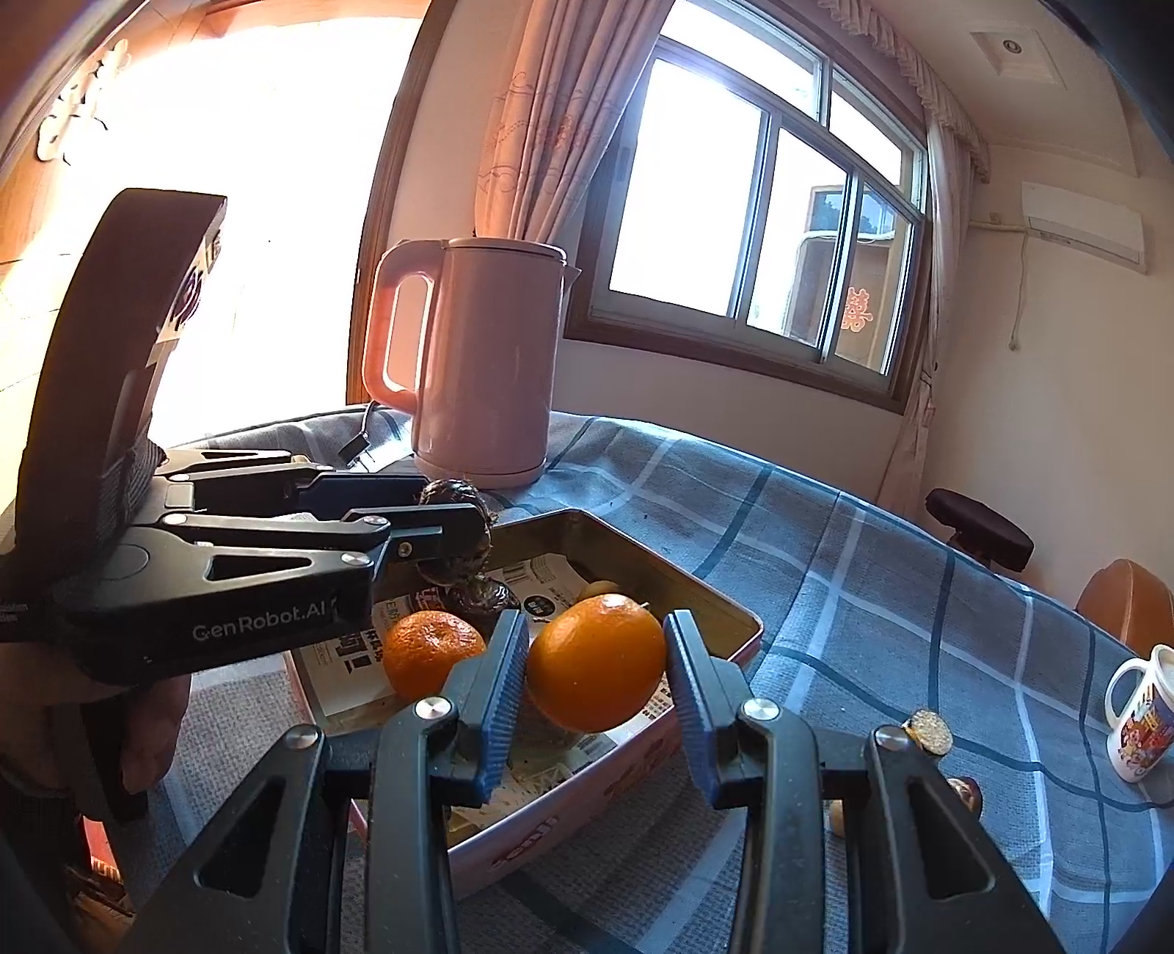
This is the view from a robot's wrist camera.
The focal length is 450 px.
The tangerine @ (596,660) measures 3.8 centimeters across.
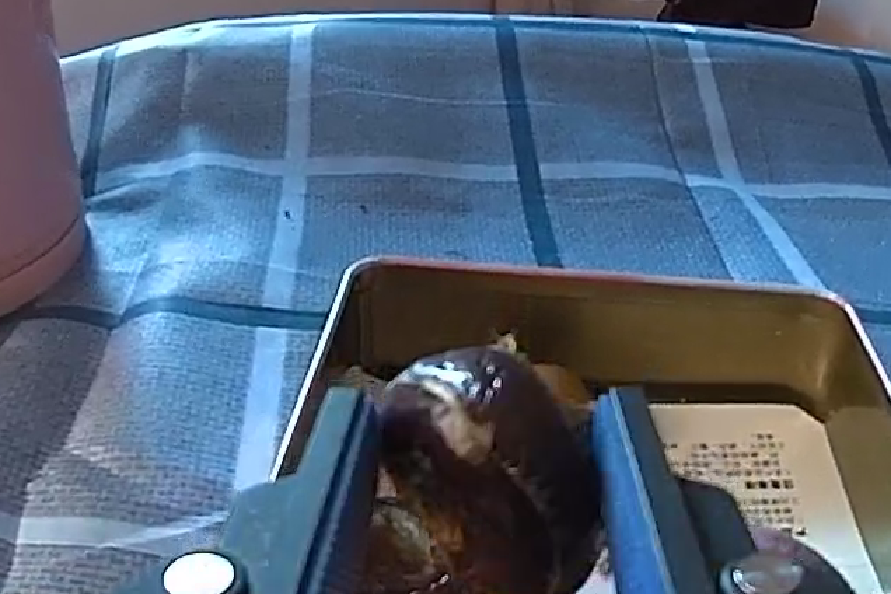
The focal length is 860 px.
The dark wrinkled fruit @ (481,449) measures 2.5 centimeters across.
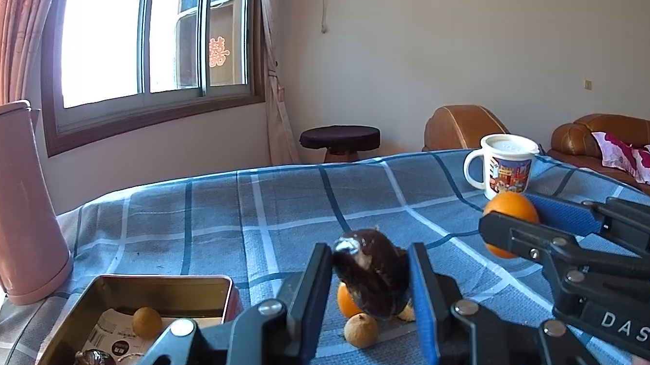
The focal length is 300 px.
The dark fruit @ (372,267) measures 2.8 centimeters across.
